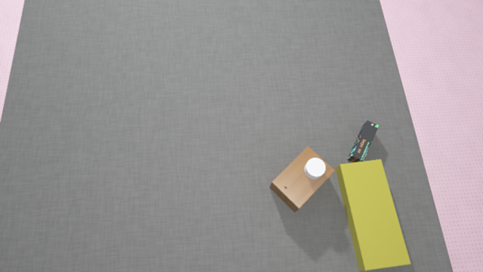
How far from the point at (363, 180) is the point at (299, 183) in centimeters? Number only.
9.8
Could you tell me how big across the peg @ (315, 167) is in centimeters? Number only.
2.7
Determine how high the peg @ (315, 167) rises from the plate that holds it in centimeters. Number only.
1.6
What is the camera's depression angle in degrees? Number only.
69
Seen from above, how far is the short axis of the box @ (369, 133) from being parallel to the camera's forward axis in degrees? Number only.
61
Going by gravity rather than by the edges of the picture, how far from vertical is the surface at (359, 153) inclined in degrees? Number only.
89
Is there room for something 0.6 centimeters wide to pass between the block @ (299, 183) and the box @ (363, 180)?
Yep
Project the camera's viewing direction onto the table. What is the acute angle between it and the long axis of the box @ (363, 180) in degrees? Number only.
9
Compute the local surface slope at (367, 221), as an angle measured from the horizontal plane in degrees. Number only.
0
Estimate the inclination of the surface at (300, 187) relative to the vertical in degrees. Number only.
90
